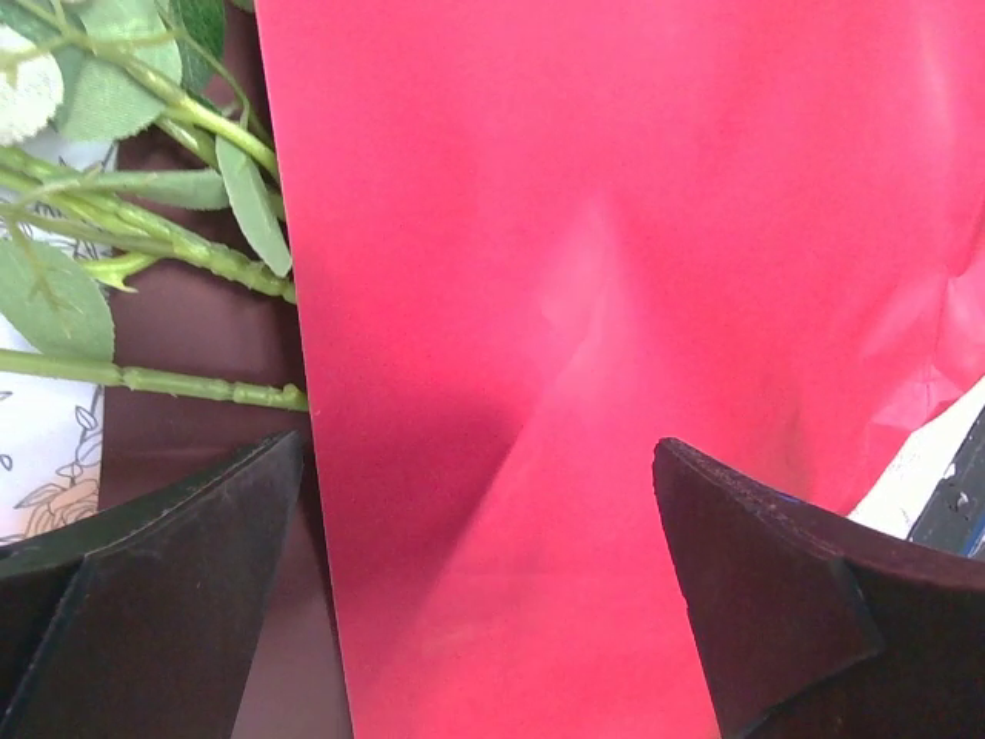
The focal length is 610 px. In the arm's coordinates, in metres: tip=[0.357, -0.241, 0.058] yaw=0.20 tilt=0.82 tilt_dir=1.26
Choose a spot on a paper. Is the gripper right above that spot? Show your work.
Paper: at (50, 416)
Going straight down, the gripper lands at: (436, 425)
Gap right in the image ≈ -0.092 m
Gap up in the image ≈ 0.009 m
Image right, in the arm's axes = (cos(yaw), sin(yaw)) = (cos(0.20), sin(0.20)) = (0.980, 0.199)
Image up, in the arm's axes = (-sin(yaw), cos(yaw)) = (-0.199, 0.980)
Move = gap right × image right + gap up × image up = -0.092 × (0.980, 0.199) + 0.009 × (-0.199, 0.980) = (-0.092, -0.009) m
New position = tip + move = (0.357, -0.241) + (-0.092, -0.009) = (0.265, -0.250) m
Length of the move = √((-0.092)² + (-0.009)²) = 0.092 m
Lined up (within 0.02 m)? 0.092 ≥ 0.02, so no
